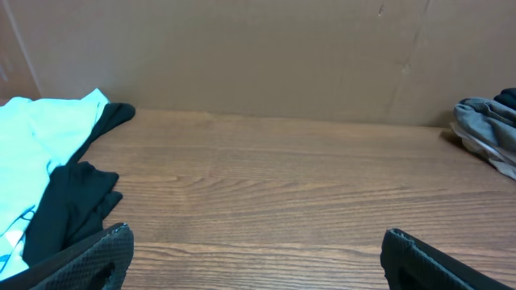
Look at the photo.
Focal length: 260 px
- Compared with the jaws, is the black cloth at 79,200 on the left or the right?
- left
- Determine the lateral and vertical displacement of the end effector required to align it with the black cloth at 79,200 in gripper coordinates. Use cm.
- 20.8 cm left, 11.7 cm down
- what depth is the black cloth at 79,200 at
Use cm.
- 30.1 cm
